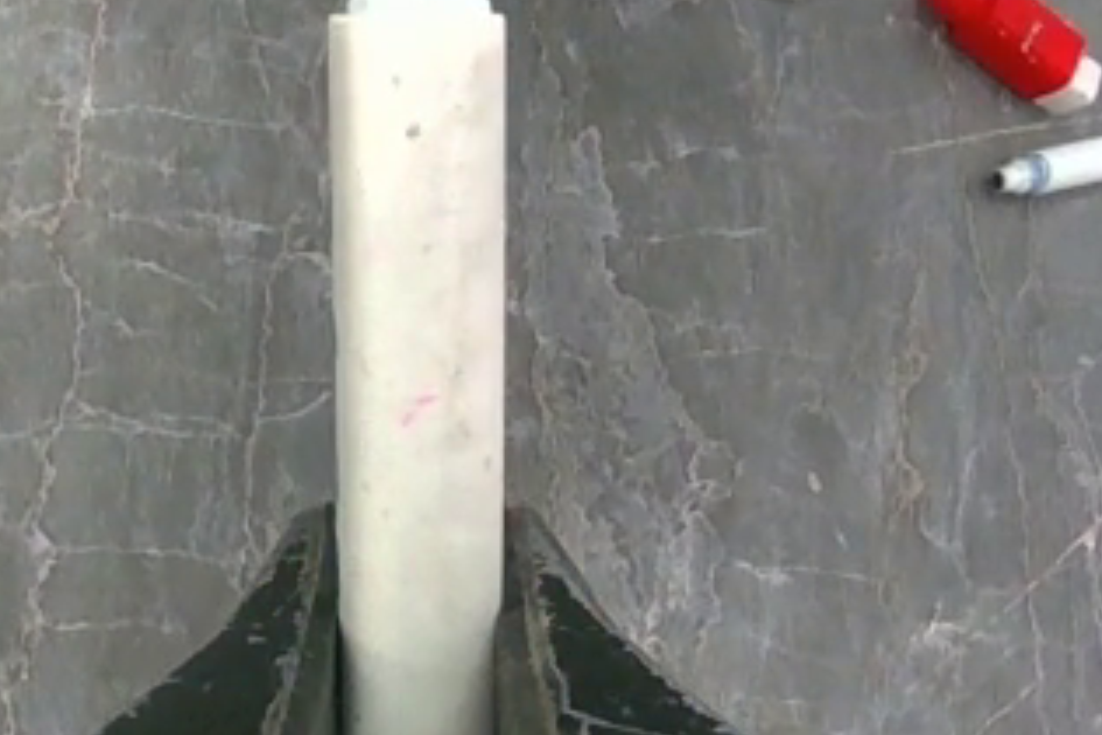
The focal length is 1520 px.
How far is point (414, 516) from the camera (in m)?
0.107
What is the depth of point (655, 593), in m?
0.265
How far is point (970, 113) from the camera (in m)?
0.306
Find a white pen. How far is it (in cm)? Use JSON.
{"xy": [418, 33], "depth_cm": 10.0}
